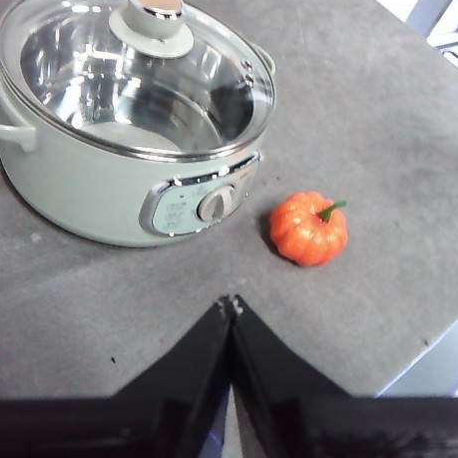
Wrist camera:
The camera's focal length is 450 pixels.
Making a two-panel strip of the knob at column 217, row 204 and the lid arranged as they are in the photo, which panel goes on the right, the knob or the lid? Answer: The knob
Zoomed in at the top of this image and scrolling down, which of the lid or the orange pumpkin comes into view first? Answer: The lid
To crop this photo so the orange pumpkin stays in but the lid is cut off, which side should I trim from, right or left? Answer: Left
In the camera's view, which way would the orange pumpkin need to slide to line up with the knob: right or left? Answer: Left
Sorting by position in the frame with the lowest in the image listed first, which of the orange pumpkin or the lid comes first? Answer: The orange pumpkin
